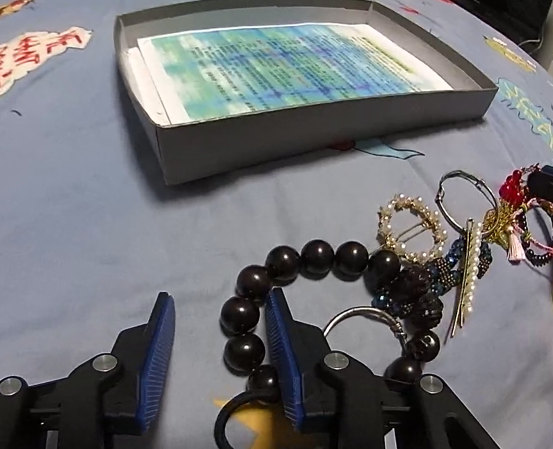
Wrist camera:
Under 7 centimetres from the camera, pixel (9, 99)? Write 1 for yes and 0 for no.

0

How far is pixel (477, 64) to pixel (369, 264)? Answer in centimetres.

40.2 centimetres

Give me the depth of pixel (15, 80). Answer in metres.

Roughly 0.195 metres from the viewpoint.

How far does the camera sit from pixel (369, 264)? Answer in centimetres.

13.9 centimetres.

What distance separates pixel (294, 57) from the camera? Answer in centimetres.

I'd say 25.5 centimetres.

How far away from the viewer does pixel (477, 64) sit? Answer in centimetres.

34.9 centimetres.

